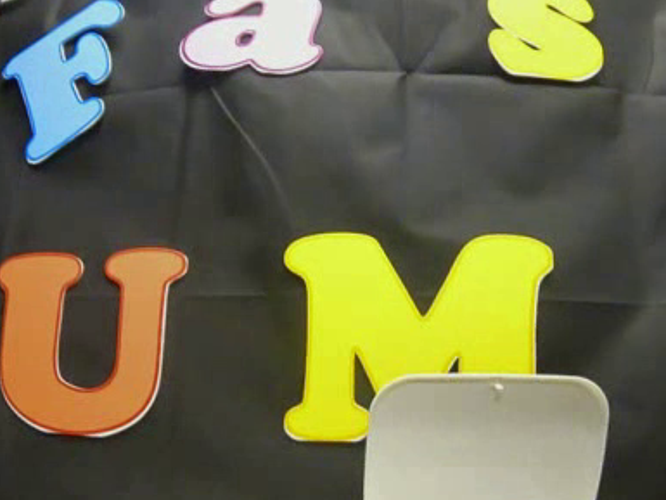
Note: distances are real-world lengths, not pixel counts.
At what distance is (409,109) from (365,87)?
8.4 cm

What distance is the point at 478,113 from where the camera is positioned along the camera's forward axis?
890 millimetres

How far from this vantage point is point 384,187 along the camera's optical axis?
850 millimetres

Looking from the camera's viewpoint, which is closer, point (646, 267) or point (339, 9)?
point (646, 267)

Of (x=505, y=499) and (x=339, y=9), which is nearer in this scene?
(x=505, y=499)

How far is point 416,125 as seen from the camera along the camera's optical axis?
88.1 cm

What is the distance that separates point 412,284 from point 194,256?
0.331 metres

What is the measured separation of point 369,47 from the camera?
0.934m

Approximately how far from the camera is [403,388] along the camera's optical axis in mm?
430

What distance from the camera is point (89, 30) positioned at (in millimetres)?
963

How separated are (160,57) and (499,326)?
0.789m

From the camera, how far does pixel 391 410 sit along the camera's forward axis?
0.431 m

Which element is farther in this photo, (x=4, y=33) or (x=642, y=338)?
(x=4, y=33)

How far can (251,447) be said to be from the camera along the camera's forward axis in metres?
0.748

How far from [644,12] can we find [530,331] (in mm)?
879

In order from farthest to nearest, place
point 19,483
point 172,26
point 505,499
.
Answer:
point 172,26 → point 19,483 → point 505,499

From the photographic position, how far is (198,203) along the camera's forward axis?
0.856 metres

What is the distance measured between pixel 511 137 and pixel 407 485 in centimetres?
67.8

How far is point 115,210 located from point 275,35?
0.452m

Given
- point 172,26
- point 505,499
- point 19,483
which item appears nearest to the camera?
point 505,499

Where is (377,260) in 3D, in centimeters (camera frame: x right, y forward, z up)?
(6.6, 82.5, -1.6)

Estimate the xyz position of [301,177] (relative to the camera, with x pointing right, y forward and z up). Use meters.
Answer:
(-0.048, 0.862, 0.131)

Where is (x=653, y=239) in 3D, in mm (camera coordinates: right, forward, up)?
(515, 803, 47)
